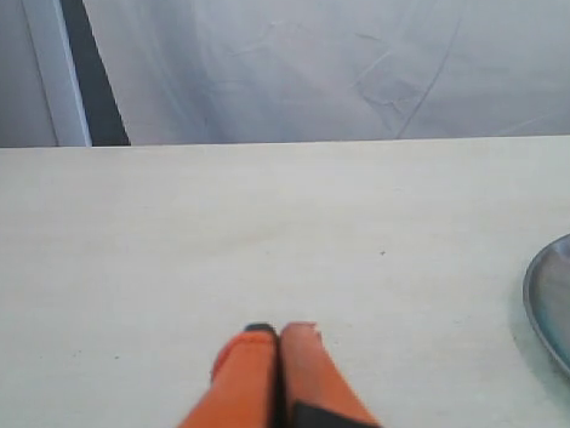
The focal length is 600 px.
By my estimate, point (52, 274) is 19.1 inches from the camera.
By my estimate, point (113, 235) is 21.1 inches from the camera.
By my estimate, point (513, 40) is 30.2 inches from the camera.
By my estimate, point (74, 178) is 25.2 inches from the camera.
By my estimate, point (499, 307) is 17.0 inches from the camera.
By my estimate, point (337, 380) is 3.7 inches from the camera.
